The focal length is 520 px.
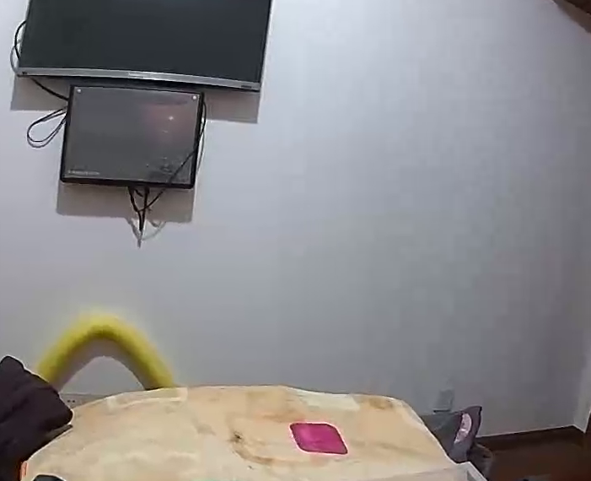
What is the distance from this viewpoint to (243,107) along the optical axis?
1.559 metres

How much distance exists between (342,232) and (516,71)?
0.979m

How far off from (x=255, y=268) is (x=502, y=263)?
0.970m

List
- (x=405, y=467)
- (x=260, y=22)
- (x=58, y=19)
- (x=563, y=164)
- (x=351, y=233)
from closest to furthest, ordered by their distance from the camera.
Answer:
(x=405, y=467) → (x=58, y=19) → (x=260, y=22) → (x=351, y=233) → (x=563, y=164)

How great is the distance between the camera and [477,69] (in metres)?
1.789

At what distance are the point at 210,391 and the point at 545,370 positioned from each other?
1.714 metres

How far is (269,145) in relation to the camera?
1.593 metres

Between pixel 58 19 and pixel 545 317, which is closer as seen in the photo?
pixel 58 19

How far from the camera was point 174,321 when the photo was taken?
1.557 meters

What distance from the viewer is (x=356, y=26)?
5.374 ft

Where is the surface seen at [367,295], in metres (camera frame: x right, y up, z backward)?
(0.243, -0.184, -1.742)

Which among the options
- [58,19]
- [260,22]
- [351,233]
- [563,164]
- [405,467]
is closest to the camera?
[405,467]

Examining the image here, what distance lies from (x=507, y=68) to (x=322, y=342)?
1.266 metres

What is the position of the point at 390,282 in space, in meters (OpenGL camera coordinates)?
(0.328, -0.139, -1.764)

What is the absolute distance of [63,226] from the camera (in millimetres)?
1430

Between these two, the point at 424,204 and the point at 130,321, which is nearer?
the point at 130,321

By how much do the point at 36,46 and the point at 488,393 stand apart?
205.4cm

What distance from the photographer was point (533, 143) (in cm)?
189.5

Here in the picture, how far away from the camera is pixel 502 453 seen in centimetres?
198.3

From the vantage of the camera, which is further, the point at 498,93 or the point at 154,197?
the point at 498,93

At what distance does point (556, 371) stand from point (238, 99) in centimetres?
174.5

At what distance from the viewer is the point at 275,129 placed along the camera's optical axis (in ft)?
5.232

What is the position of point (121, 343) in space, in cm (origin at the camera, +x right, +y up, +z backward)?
(-53.1, -30.0, -149.7)
